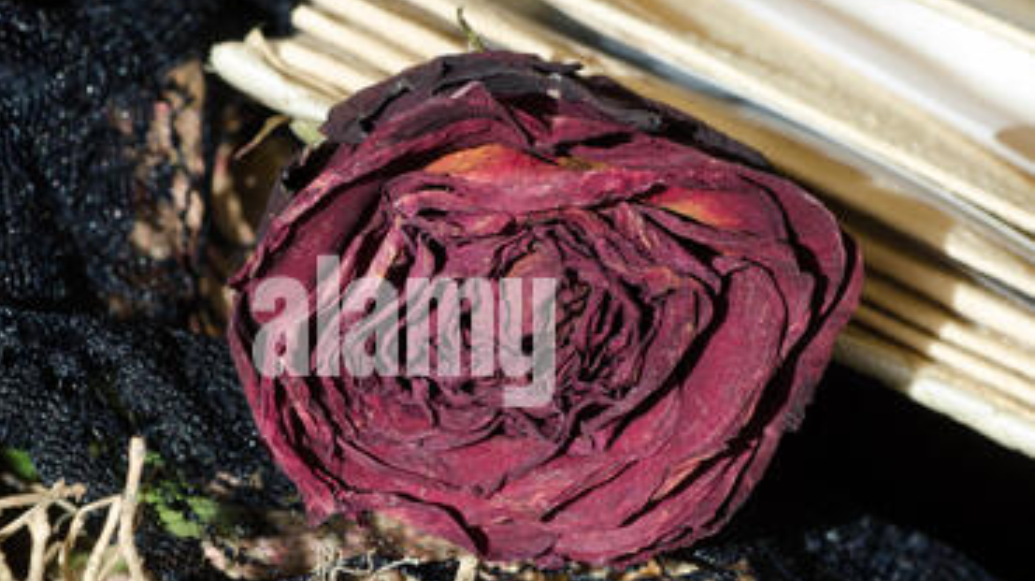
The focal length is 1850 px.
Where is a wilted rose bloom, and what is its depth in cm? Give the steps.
Position in the image: (612, 335)
Opposite edges: (237, 290), (842, 324)
Span in the image = √((842 - 237)² + (324 - 290)²) = 606 px
Actual span ≈ 4.5 cm
Depth = focal length · actual span / span in the image = 1850 · 4.5 / 606 = 13.7 cm
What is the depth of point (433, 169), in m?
0.13
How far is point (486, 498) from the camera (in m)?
0.14
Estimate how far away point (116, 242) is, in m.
0.17
